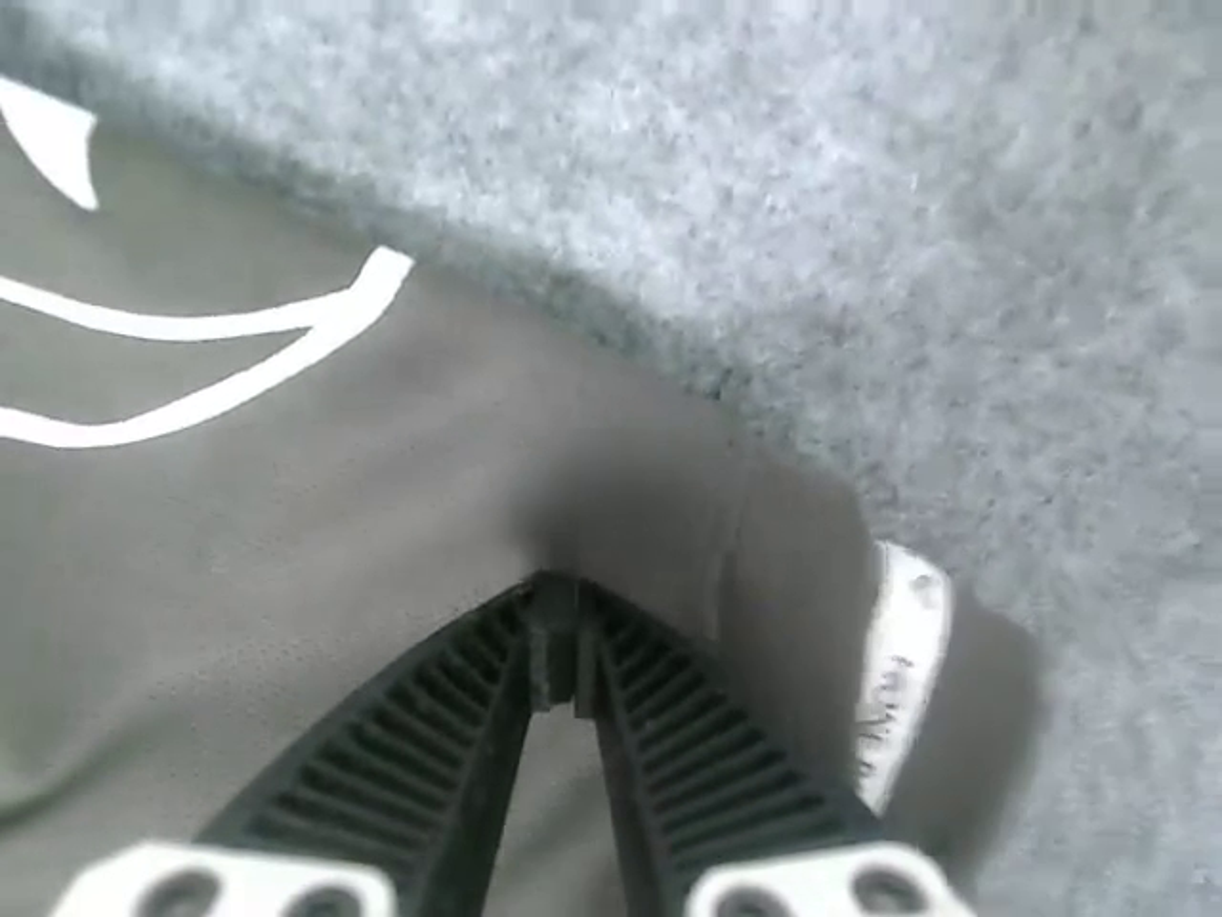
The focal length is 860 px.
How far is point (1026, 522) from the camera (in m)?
0.138
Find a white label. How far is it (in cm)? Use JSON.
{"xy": [898, 669], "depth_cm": 13.9}
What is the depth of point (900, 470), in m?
0.134
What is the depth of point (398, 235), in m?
0.120
